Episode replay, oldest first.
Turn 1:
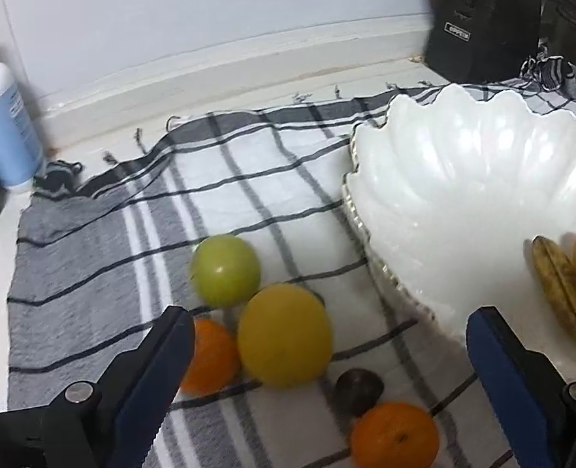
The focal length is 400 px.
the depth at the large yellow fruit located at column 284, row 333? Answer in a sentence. The camera is 20.9 cm from the large yellow fruit located at column 284, row 333.
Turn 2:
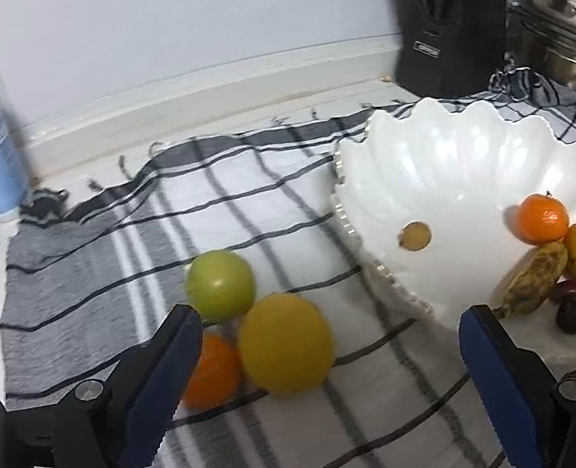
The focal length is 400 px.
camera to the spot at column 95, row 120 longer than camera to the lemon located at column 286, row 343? Yes.
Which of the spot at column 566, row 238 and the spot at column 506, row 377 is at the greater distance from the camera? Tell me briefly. the spot at column 566, row 238
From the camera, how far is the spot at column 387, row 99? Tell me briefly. It's roughly 50.2 cm from the lens.
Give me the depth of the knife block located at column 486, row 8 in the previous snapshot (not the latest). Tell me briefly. About 37.7 cm.
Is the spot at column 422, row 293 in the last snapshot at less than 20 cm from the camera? No.
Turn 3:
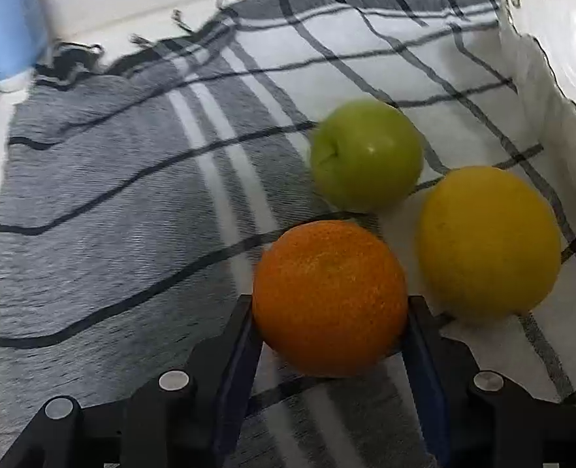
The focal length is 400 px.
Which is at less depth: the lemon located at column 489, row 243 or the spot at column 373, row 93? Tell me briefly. That's the lemon located at column 489, row 243.
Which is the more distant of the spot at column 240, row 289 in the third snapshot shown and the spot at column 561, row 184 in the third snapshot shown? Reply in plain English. the spot at column 561, row 184 in the third snapshot shown
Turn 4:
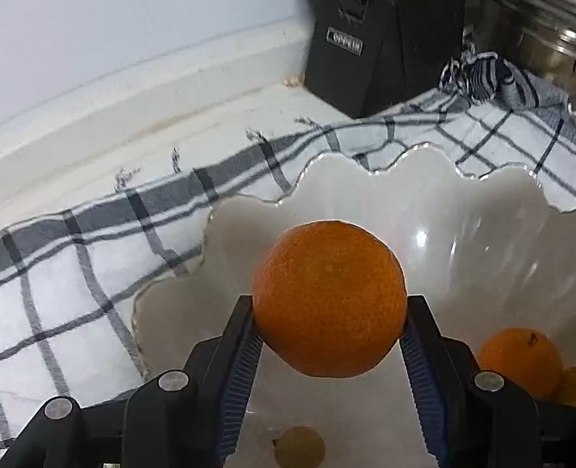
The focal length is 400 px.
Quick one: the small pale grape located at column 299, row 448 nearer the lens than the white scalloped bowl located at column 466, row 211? Yes.
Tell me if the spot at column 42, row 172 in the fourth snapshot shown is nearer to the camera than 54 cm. Yes.
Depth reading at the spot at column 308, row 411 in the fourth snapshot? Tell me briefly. 19.2 cm, roughly.
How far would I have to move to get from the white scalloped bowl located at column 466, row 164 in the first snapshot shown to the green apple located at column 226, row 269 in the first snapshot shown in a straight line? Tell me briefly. It comes to 23.4 cm.
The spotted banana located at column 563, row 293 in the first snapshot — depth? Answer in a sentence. The camera is 22.8 cm from the spotted banana located at column 563, row 293 in the first snapshot.
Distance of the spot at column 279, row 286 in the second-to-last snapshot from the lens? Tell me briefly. It's roughly 10.2 cm from the lens.
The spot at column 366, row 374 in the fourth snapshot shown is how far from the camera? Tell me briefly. Estimated at 20.5 cm.
